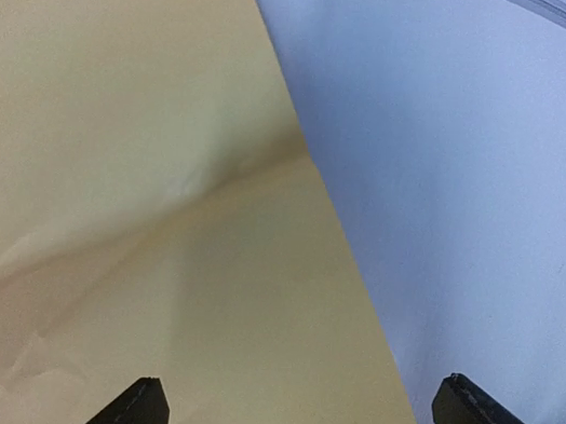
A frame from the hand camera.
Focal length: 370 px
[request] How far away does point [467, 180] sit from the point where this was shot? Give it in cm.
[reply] The distance from the camera to point [467, 180] comes out to 21.6 centimeters.
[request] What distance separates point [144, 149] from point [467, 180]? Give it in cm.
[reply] The segment joining point [144, 149] and point [467, 180] has a length of 20.4 centimeters.
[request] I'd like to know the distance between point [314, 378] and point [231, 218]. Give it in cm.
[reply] Between point [314, 378] and point [231, 218], the distance is 11.0 centimeters.
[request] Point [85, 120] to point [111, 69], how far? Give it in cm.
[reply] distance from point [85, 120] to point [111, 69] is roughly 3.8 centimeters
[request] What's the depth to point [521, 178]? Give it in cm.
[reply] The estimated depth of point [521, 178] from the camera is 21.6 centimeters.
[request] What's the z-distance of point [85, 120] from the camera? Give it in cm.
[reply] The distance from the camera to point [85, 120] comes out to 22.0 centimeters.
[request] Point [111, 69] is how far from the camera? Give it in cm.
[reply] From where the picture was taken, point [111, 69] is about 22.2 centimeters away.
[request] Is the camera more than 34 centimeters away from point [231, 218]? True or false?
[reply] false
